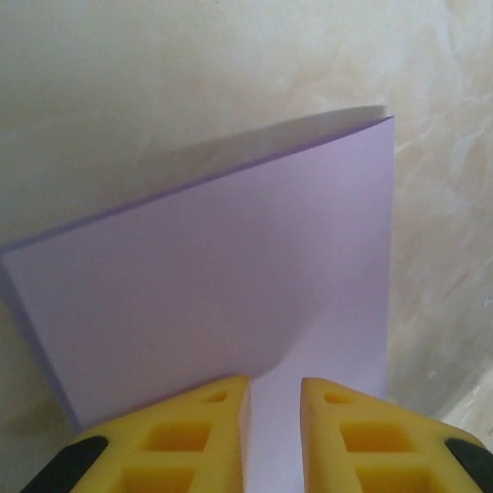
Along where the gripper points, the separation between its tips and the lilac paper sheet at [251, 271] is 1.4 centimeters.
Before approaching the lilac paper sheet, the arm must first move 0.6 centimeters to the left and 2.5 centimeters up.
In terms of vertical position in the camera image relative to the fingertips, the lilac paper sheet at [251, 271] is further up.
